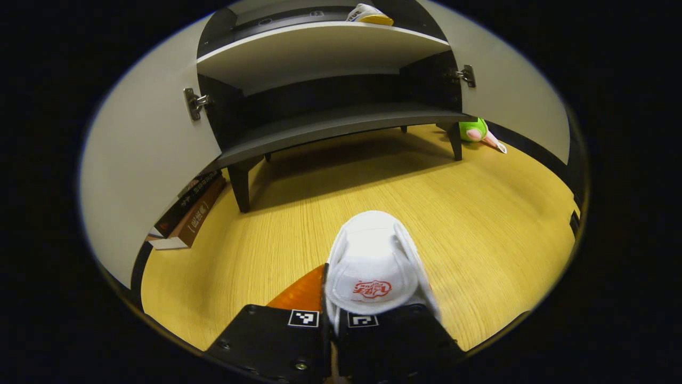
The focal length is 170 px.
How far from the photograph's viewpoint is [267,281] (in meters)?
0.16

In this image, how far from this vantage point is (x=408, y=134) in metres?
0.46

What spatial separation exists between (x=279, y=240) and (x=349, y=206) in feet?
0.37

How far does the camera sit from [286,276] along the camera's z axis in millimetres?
168

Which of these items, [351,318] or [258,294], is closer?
[351,318]

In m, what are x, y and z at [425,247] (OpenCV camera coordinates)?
(0.098, 0.068, 0.168)

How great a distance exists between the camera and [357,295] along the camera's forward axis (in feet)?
0.30

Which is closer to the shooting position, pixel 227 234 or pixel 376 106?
pixel 227 234

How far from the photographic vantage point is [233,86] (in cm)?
23.7

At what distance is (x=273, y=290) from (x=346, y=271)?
0.10 meters

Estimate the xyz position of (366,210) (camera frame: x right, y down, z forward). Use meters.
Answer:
(0.037, 0.026, 0.236)

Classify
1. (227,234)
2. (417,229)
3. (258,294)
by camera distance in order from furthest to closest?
(227,234), (417,229), (258,294)

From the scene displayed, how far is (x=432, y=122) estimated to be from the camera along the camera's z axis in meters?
0.22

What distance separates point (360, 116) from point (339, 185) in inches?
5.44

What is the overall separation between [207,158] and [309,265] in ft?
0.64

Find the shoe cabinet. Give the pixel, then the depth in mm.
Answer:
(331, 125), 205 mm

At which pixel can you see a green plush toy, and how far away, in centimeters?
(476,130), 29.8 centimeters

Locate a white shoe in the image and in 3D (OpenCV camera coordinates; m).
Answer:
(373, 262), at (0.027, 0.062, 0.125)

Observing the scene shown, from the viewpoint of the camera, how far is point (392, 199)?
244mm

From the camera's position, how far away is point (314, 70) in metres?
0.28
